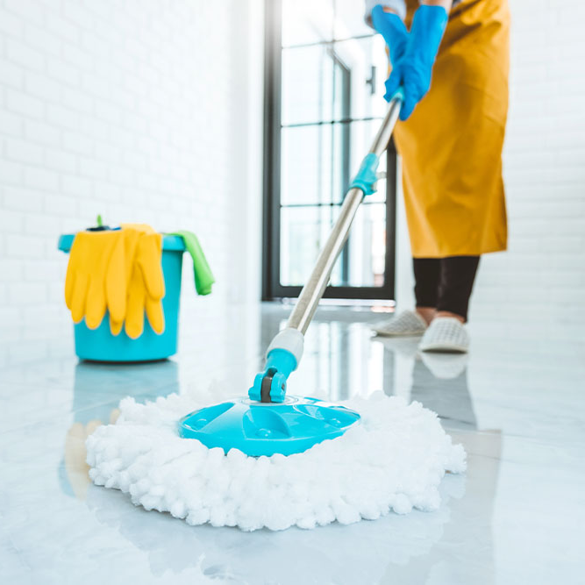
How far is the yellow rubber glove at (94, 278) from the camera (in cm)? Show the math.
Edges: (110, 231), (91, 328)
Actual size ≈ 21.1 cm
Apparent size = sqrt((110 - 91)^2 + (328 - 231)^2) = 99 px
Focal length ≈ 630 px
Depth = focal length * actual size / apparent size = 630 * 21.1 / 99 = 134.3 cm
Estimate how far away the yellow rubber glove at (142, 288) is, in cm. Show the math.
Edges: (133, 223), (137, 337)
Actual size ≈ 24.5 cm
Apparent size = sqrt((137 - 133)^2 + (337 - 223)^2) = 114 px
Depth = focal length * actual size / apparent size = 630 * 24.5 / 114 = 135.4 cm
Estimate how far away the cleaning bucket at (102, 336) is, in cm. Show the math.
Edges: (164, 235), (164, 359)
Actual size ≈ 27.9 cm
Apparent size = 359 - 235 = 124 px
Depth = focal length * actual size / apparent size = 630 * 27.9 / 124 = 141.8 cm
